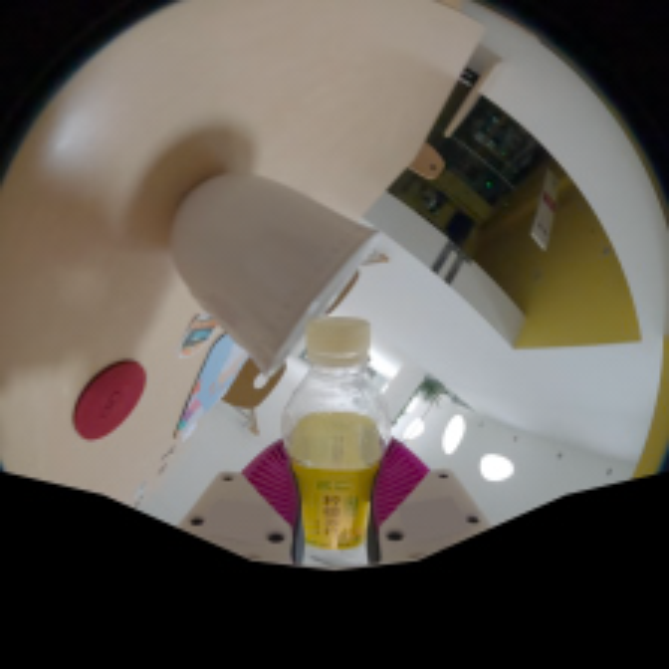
The range from the camera to point (389, 249) is three hundred nine centimetres.
From the look of it, point (114, 303) is twelve centimetres from the camera.
The distance from the camera to point (494, 303) is two hundred eighty-eight centimetres.
Looking through the camera, point (123, 240) is about ten centimetres away.
The distance from point (503, 303) to point (389, 249) is one hundred sixty-six centimetres.
